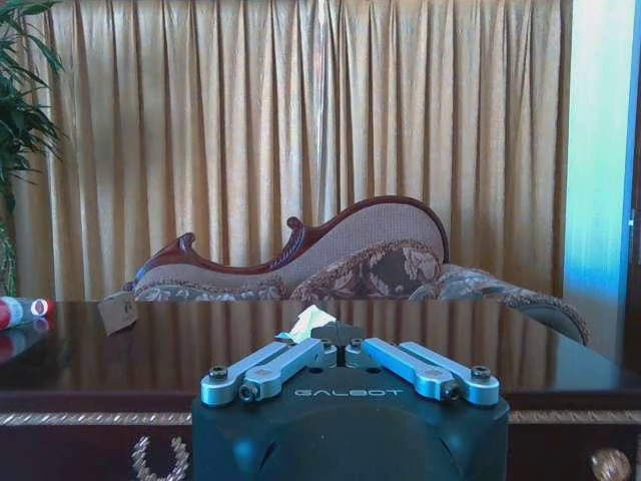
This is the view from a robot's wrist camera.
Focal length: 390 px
(1) Estimate the true distance between the surface at x=390, y=153 and the surface at x=233, y=260. Answer in meters.
Solution: 1.25 meters
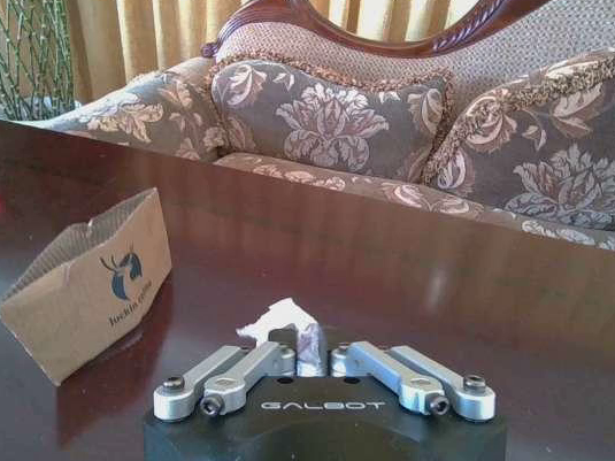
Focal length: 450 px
(2) Estimate the true distance between the surface at x=471, y=271 and the brown cardboard sleeve near x=90, y=283. Answer in meters.
Solution: 0.24 meters
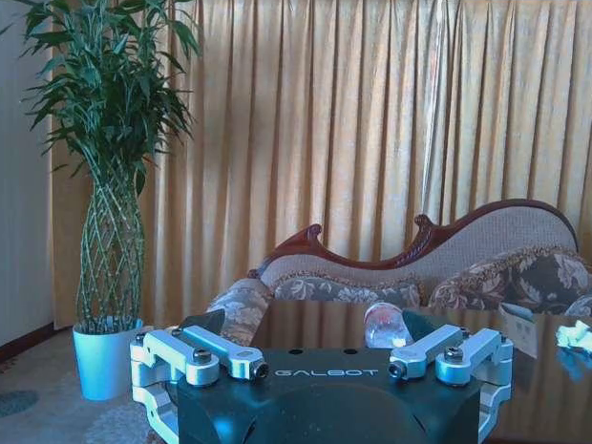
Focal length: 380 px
(3) Estimate the true distance between the bottle near x=387, y=325 and the surface at x=332, y=168. Answer in meters.
Solution: 2.03 meters
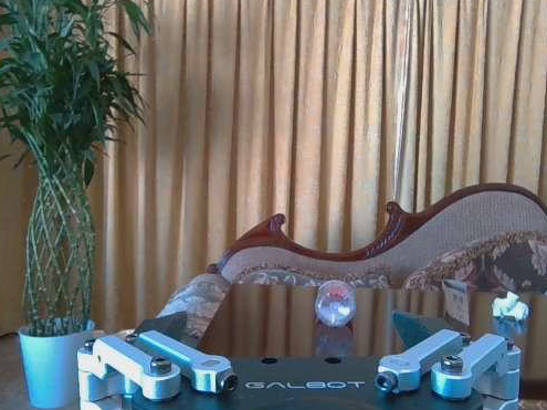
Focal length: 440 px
(4) Estimate the true distance between the potted bamboo plant near x=55, y=169 and the surface at x=220, y=66. Answer in meters.
Solution: 1.17 meters
